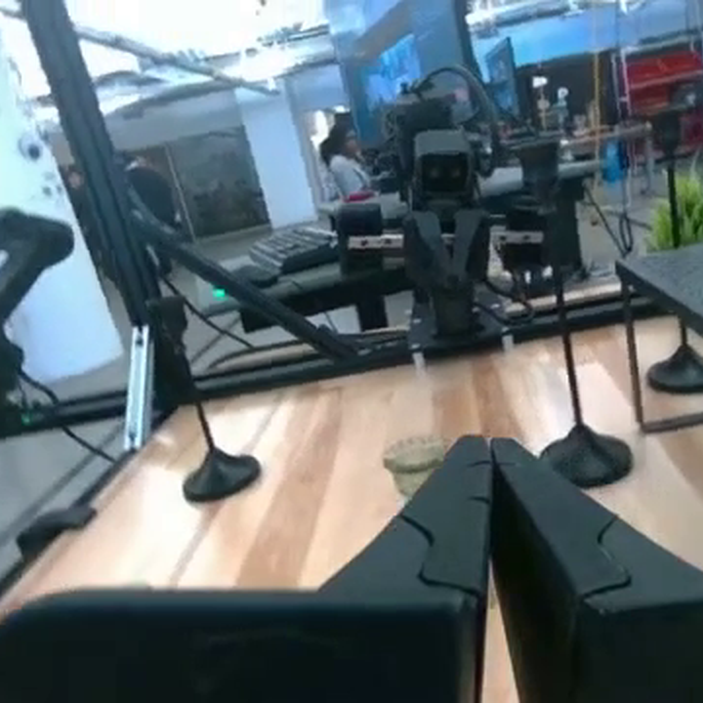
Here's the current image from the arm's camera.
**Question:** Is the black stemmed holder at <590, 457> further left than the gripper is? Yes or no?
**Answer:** No

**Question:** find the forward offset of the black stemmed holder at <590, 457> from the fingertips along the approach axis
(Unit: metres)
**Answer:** 0.303

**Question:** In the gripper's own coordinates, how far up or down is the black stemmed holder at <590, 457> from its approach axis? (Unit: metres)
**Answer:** down: 0.174

